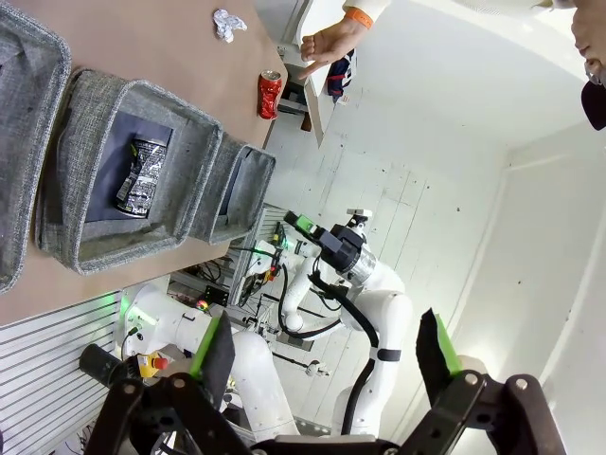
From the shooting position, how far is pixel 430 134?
11.479ft

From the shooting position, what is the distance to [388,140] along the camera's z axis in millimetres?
3573

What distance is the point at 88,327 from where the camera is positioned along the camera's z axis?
673mm

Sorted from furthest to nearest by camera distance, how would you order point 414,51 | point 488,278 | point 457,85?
point 488,278
point 457,85
point 414,51

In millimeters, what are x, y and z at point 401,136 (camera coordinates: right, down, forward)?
(1034, -1034, 3551)

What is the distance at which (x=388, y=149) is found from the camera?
358.2cm

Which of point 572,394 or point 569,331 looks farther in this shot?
point 569,331

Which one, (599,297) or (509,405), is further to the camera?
(599,297)

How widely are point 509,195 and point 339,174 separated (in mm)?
1853

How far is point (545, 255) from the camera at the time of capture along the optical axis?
216.6 centimetres

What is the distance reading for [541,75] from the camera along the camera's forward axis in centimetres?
169.4

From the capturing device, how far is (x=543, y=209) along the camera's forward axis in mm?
2360

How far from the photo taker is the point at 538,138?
8.759 ft

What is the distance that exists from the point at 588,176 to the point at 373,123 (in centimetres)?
231.6

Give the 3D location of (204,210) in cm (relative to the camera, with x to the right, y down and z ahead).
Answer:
(-19.8, -4.2, 65.5)

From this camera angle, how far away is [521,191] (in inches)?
113.30

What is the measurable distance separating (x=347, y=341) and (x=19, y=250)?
12.070 ft

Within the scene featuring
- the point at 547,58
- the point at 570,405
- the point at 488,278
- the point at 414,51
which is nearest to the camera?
the point at 570,405

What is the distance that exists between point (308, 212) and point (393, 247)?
39.47 inches

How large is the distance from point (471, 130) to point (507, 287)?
1763mm

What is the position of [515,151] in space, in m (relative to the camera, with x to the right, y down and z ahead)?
(2.281, -0.881, 3.194)

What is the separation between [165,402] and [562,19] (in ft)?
6.716
